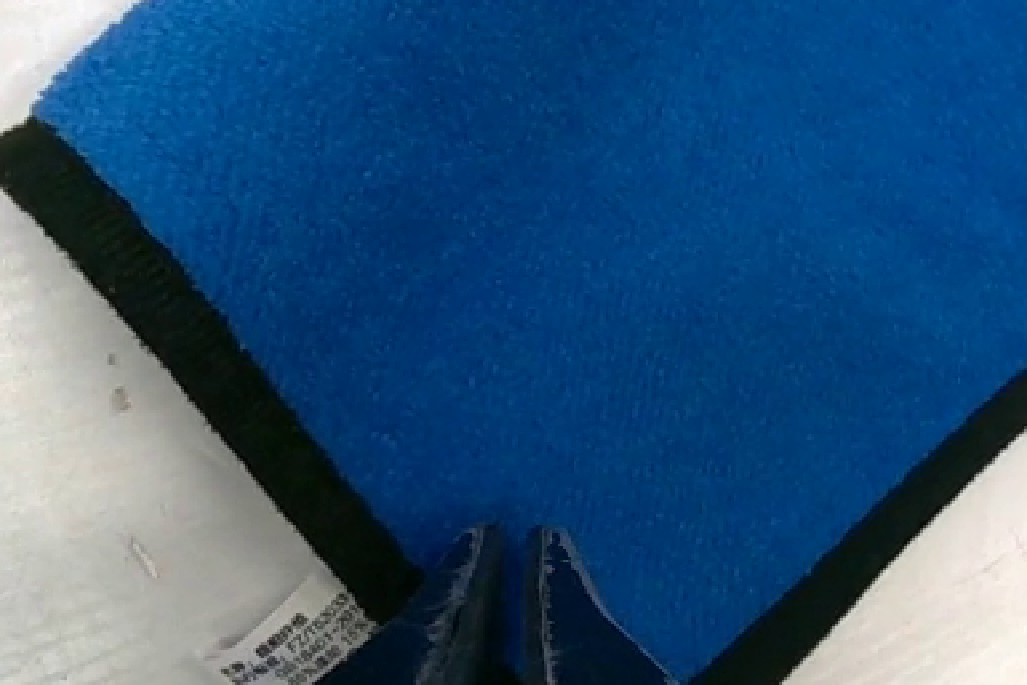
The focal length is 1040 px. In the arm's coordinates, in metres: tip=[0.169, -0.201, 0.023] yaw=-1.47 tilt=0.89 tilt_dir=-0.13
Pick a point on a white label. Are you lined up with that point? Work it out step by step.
White label: at (310, 633)
Going straight down, the gripper lands at: (495, 532)
Offset right in the image ≈ -0.028 m
Offset up in the image ≈ -0.013 m
Image right, in the arm's axes = (cos(yaw), sin(yaw)) = (cos(-1.47), sin(-1.47)) = (0.101, -0.995)
Image up, in the arm's axes = (-sin(yaw), cos(yaw)) = (0.995, 0.101)
Move = offset right × image right + offset up × image up = -0.028 × (0.101, -0.995) + (-0.013) × (0.995, 0.101) = (-0.016, 0.027) m
Target = tip + move = (0.169, -0.201) + (-0.016, 0.027) = (0.153, -0.174) m
Distance to move = √((-0.016)² + 0.027²) = 0.031 m
Lined up (within 0.02 m)? 0.031 ≥ 0.02, so no
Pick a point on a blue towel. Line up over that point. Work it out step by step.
Blue towel: at (678, 139)
Going straight down, the gripper lands at: (495, 532)
Offset right in the image ≈ 0.030 m
Offset up in the image ≈ 0.063 m
Image right, in the arm's axes = (cos(yaw), sin(yaw)) = (cos(-1.47), sin(-1.47)) = (0.101, -0.995)
Image up, in the arm's axes = (-sin(yaw), cos(yaw)) = (0.995, 0.101)
Move = offset right × image right + offset up × image up = 0.030 × (0.101, -0.995) + 0.063 × (0.995, 0.101) = (0.066, -0.023) m
Target = tip + move = (0.169, -0.201) + (0.066, -0.023) = (0.235, -0.224) m
Distance to move = √(0.066² + (-0.023)²) = 0.070 m
Lined up to begin with (within 0.02 m)? 0.070 ≥ 0.02, so no
